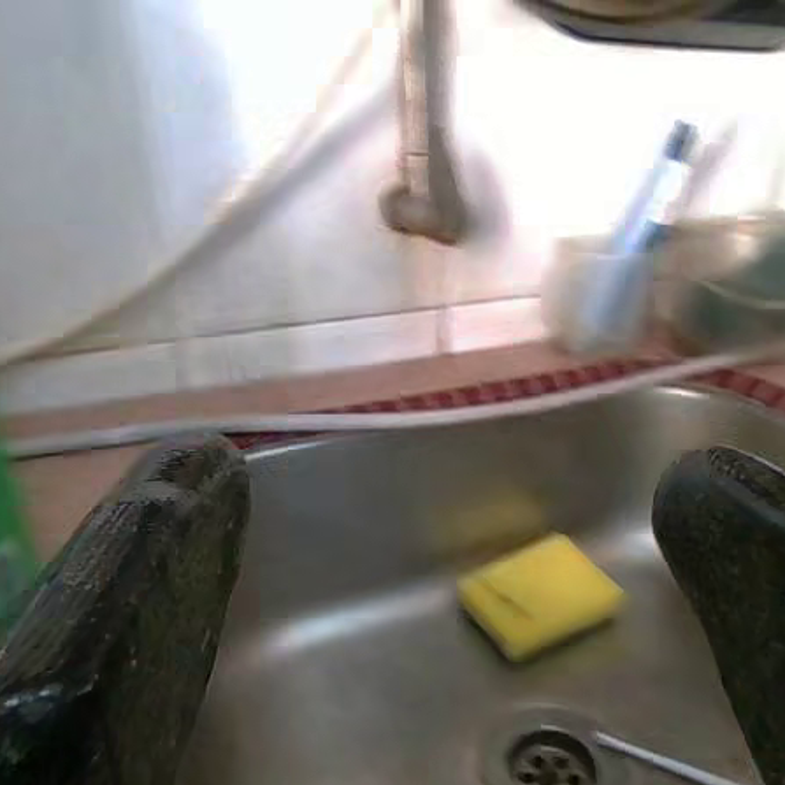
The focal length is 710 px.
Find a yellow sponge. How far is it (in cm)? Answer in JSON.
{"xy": [543, 592], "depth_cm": 48.4}
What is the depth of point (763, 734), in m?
0.078
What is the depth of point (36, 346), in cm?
42.6
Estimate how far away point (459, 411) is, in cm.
45.5
